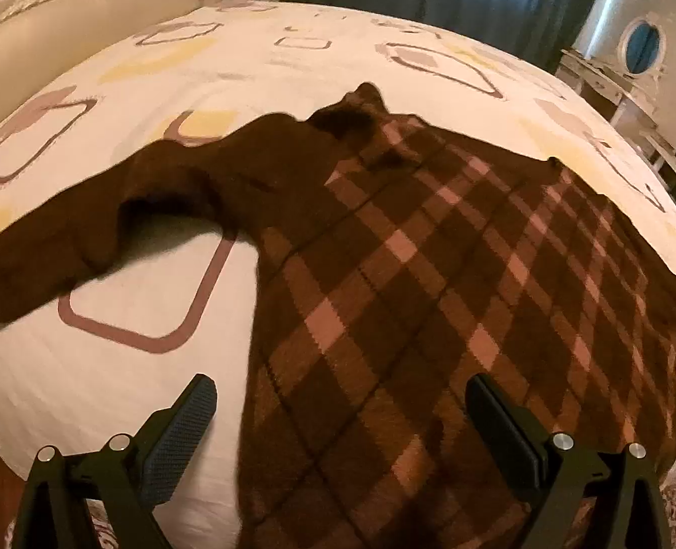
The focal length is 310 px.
the surface at (434, 515)–the surface at (83, 354) distance - 198 mm.
the surface at (545, 241) distance from the surface at (321, 459) - 235 mm.
the surface at (434, 515) z-depth - 101 mm.
closer to camera (the surface at (439, 323) vs the surface at (321, 459)) - The surface at (321, 459).
